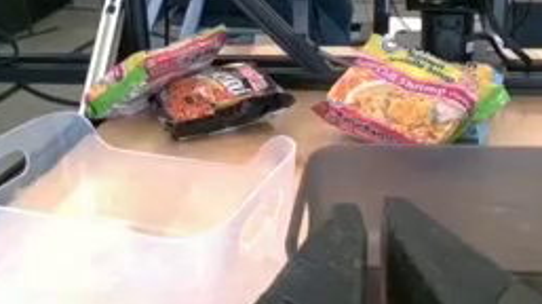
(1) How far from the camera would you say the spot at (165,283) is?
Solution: approximately 13 inches
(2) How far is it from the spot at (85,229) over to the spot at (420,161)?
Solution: approximately 8 inches
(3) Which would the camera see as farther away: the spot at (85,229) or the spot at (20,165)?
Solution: the spot at (20,165)
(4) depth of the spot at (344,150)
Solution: approximately 16 inches
